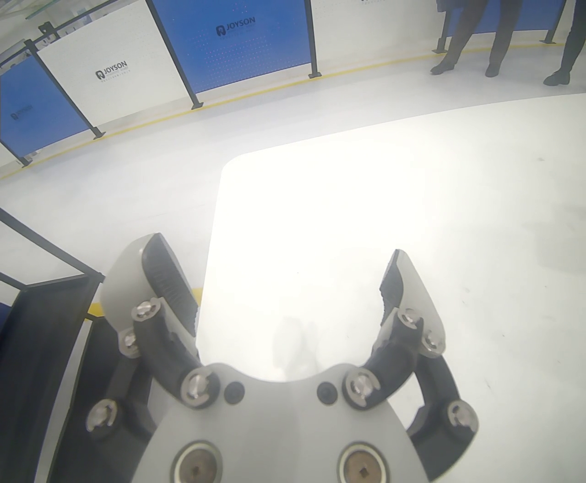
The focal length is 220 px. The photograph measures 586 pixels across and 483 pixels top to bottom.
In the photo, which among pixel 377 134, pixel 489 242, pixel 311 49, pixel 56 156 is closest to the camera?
pixel 489 242

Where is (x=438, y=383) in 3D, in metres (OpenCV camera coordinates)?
(0.051, 0.047, 0.069)

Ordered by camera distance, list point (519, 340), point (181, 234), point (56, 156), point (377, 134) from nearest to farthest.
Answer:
1. point (519, 340)
2. point (377, 134)
3. point (181, 234)
4. point (56, 156)

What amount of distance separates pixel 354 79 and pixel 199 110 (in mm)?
1834

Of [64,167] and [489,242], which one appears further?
[64,167]

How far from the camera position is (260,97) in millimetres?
2469

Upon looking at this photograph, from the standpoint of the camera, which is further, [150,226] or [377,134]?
[150,226]

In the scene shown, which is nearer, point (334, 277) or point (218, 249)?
point (334, 277)

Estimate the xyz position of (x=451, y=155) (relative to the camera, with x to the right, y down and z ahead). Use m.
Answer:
(0.273, -0.140, 0.346)

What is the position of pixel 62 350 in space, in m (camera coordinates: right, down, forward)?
(-0.652, 0.320, 0.594)

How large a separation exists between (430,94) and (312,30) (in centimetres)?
145.4

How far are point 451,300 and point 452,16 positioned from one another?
3.584 meters

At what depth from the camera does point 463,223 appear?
0.269 meters

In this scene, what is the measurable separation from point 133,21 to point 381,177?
3.132 m

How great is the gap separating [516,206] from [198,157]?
2.147 meters

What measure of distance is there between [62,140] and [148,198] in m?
2.576

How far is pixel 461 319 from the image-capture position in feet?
0.681

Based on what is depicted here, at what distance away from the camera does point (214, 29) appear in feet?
6.992

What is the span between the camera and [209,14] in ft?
6.625

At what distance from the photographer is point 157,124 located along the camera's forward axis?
2638 mm

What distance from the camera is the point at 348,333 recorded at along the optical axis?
22.2 cm

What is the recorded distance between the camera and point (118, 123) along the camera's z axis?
9.153 ft

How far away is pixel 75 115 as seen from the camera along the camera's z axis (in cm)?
263.4
